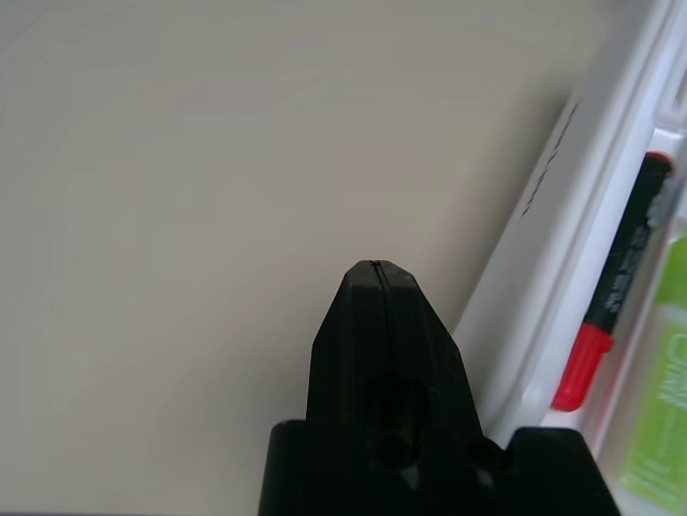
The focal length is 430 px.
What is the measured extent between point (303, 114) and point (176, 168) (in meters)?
0.079

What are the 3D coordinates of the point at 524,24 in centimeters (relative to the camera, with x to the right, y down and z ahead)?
(10.7, -14.0, 24.9)

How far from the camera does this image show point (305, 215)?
0.214 meters

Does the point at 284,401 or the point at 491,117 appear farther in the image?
the point at 491,117

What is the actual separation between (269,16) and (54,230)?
194 mm

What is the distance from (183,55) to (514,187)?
9.13 inches

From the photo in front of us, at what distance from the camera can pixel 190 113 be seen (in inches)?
10.17

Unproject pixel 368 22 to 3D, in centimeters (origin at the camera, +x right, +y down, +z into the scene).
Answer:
(1.6, -15.3, 26.9)

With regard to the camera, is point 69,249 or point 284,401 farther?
point 69,249

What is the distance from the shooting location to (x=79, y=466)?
0.582 ft

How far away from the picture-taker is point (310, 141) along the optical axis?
23.4 centimetres

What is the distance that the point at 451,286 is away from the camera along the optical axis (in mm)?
187

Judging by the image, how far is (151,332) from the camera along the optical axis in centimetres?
19.9

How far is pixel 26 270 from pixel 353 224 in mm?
180

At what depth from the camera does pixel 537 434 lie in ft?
0.211

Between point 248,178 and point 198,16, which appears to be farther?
point 198,16

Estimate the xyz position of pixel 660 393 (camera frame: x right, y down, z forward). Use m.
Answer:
(0.110, 0.046, 0.146)

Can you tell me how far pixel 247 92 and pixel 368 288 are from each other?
0.685 ft

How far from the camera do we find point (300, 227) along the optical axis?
0.211 meters

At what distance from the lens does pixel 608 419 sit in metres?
0.152

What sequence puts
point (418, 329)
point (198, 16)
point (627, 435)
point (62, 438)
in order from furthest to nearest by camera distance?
point (198, 16) > point (62, 438) > point (627, 435) > point (418, 329)

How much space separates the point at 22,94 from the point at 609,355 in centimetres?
38.7

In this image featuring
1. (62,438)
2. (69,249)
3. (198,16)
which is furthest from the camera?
(198,16)
